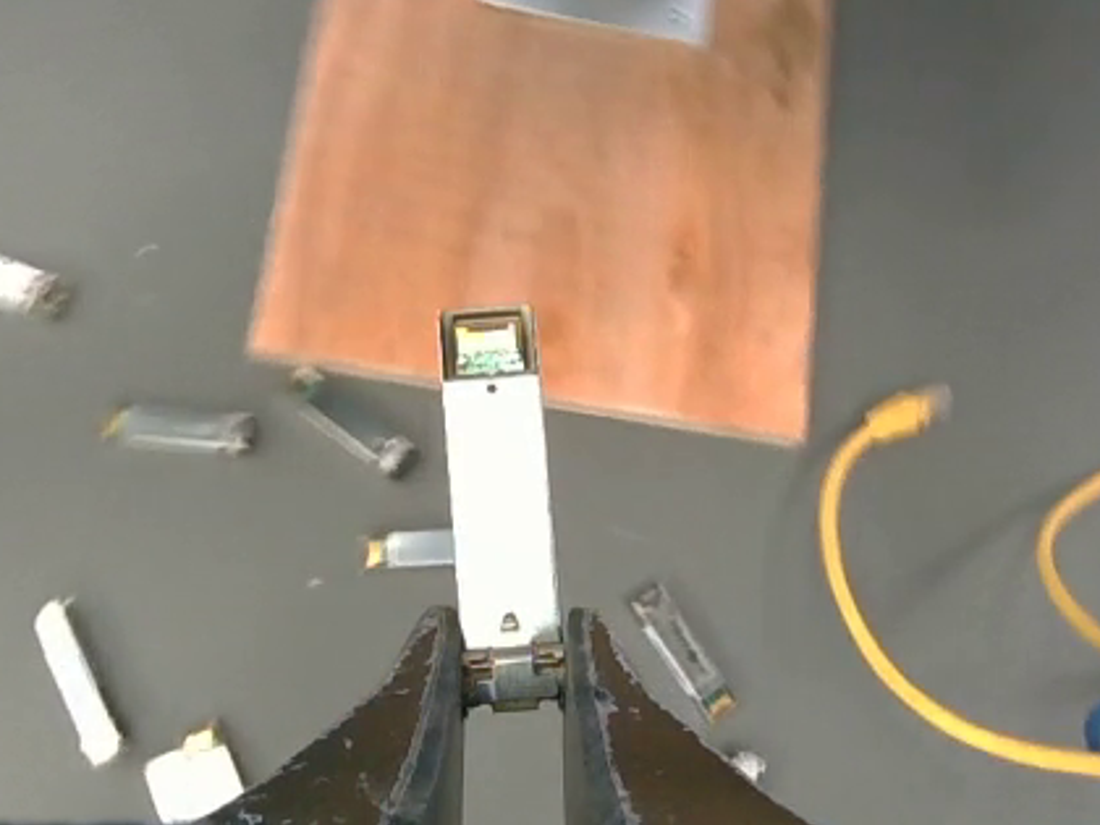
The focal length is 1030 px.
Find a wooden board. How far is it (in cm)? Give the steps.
Position in the image: (608, 179)
Opposite edges: (298, 108), (821, 146)
Apparent size = √((821 - 298)² + (146 - 108)²) = 524 px
Real size ≈ 22.2 cm
Distance from the camera = focal length × real size / apparent size = 1030 × 22.2 / 524 = 43.6 cm
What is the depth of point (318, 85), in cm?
41.5
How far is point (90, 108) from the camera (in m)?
0.41
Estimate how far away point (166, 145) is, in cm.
40.9
